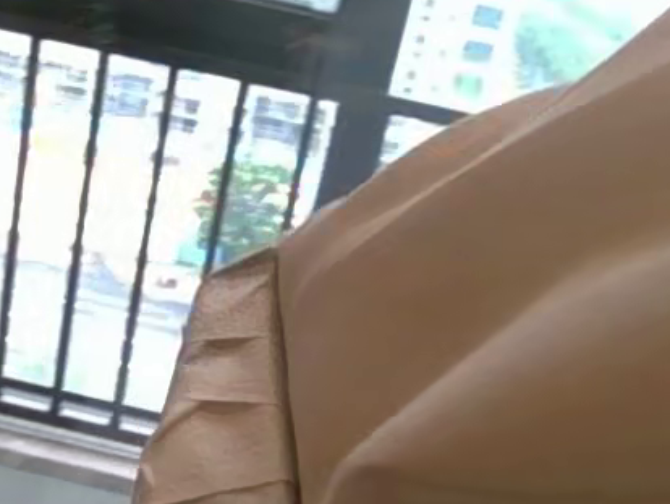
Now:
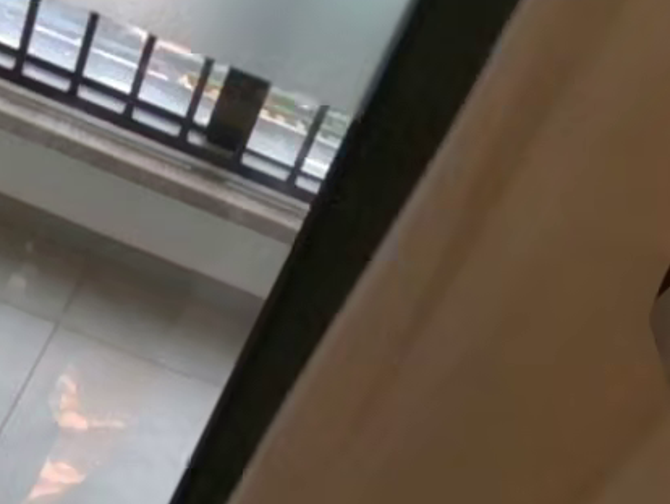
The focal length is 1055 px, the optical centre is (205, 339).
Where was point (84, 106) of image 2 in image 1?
[127, 436]
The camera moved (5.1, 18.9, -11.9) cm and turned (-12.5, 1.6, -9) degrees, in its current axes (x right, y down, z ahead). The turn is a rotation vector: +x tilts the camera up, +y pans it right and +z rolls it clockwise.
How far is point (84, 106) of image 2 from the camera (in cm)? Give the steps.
In image 1: (127, 436)
Lens distortion: small
With the camera's turn undone = (127, 436) rotated by (12.5, -1.6, 9) degrees = (101, 190)
Disparity in y = 190 - 106 = 84 px
Pixels from centre = 190 - 339 = -149 px
Depth = (focal length * move down - pixels from centre * move ahead) / disparity = (1055 * 18.9 - (-149) * (-11.9)) / 84 = (19939.5 - 1773.1) / 84 = 18166.4 / 84 = 216.3 cm
